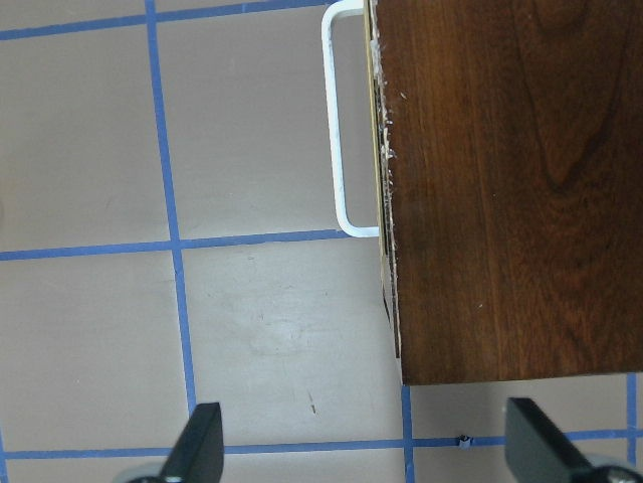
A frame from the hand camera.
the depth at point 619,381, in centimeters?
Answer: 49.9 cm
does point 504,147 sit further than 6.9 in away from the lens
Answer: Yes
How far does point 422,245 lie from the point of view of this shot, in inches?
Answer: 11.2 in
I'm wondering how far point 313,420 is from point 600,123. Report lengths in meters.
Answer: 0.409 m
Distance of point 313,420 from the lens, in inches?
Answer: 20.7 in
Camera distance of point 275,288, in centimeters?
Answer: 51.2 cm
